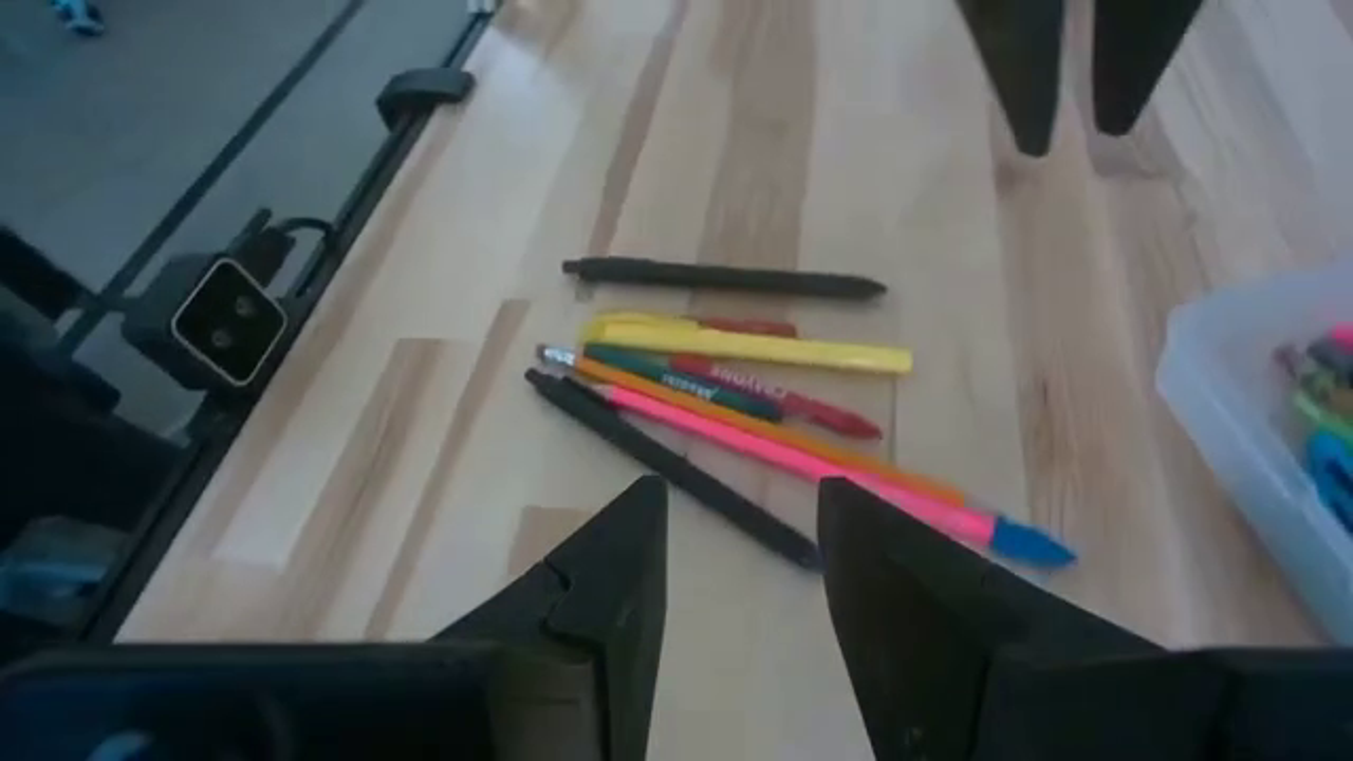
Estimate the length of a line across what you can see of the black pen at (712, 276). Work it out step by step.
Physical span: about 14.5 cm
Edges: (563, 266), (883, 288)
Span in pixels = sqrt((883 - 563)^2 + (288 - 266)^2) = 321 px
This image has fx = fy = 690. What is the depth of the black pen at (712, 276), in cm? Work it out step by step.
Distance = focal length * physical span / span in pixels = 690 * 14.5 / 321 = 31.2 cm
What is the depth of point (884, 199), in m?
0.325
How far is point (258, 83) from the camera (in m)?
2.198
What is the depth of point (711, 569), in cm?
23.4
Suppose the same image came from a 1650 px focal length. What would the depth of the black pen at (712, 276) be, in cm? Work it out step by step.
Distance = focal length * physical span / span in pixels = 1650 * 14.5 / 321 = 74.5 cm
